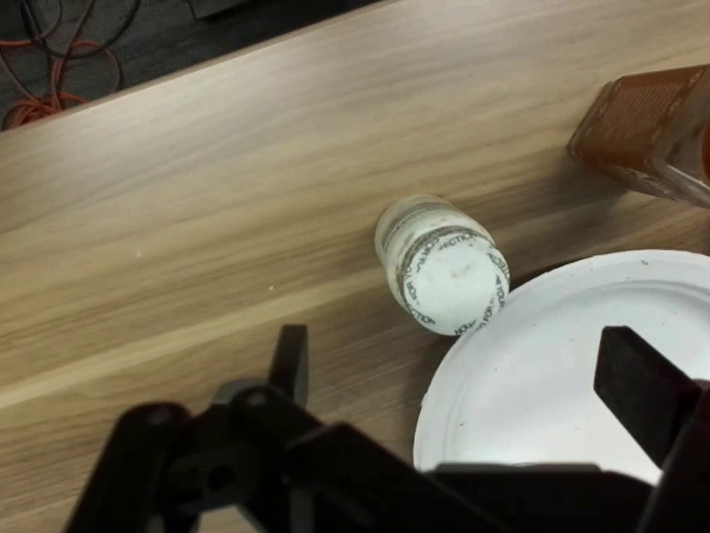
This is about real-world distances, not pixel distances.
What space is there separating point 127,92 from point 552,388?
0.882 ft

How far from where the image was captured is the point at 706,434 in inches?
3.77

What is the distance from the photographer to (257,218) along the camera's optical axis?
27.3 cm

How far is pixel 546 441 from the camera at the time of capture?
12.37 inches

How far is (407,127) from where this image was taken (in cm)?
26.5

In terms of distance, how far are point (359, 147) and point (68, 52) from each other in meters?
1.248

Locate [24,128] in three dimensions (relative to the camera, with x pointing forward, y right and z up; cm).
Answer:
(25.8, -15.8, 6.6)

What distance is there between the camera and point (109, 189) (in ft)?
0.874

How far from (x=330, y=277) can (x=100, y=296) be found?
11.9 centimetres

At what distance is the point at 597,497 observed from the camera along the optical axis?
0.089 metres

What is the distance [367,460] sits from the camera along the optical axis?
3.49 inches

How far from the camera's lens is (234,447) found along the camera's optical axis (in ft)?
0.362

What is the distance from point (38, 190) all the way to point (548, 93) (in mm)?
253

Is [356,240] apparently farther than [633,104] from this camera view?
Yes

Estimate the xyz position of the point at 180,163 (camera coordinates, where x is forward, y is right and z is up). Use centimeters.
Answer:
(26.5, -8.5, 5.0)

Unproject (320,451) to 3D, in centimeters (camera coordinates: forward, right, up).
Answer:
(9.1, -0.6, -3.1)

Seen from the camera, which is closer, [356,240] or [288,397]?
[288,397]

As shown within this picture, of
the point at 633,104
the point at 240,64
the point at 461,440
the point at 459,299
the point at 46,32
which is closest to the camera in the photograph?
the point at 459,299

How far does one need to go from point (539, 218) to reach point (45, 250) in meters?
0.252

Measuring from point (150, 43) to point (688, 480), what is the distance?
54.08 inches

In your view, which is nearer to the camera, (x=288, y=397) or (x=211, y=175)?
(x=288, y=397)

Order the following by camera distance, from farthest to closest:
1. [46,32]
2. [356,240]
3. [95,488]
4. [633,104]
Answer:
1. [46,32]
2. [356,240]
3. [633,104]
4. [95,488]

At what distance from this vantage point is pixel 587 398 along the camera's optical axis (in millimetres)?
307
